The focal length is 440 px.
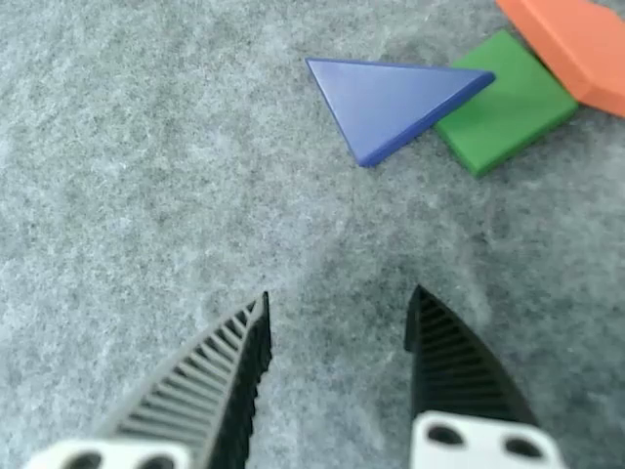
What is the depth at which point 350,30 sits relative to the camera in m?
0.171

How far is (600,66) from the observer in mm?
127

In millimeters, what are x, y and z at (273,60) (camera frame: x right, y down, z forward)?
(-15, -70, 177)

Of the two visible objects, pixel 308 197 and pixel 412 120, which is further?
pixel 308 197

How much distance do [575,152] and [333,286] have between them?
89mm

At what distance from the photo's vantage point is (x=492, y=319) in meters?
0.138

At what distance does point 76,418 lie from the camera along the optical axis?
167mm

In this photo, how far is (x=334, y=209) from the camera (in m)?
0.158

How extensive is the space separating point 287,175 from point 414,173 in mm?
46

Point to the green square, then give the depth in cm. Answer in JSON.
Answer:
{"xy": [508, 107], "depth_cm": 13.8}

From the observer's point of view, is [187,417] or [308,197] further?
[308,197]

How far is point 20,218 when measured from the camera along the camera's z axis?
0.195 meters

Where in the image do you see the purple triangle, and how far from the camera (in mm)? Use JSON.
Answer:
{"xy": [391, 103], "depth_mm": 143}

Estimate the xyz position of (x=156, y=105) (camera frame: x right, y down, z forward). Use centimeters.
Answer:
(-6.5, -5.5, 18.7)

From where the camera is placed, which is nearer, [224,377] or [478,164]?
[224,377]

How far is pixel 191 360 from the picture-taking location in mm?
98

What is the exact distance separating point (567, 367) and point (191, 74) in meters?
0.174

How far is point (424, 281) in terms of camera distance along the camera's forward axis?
0.145 metres
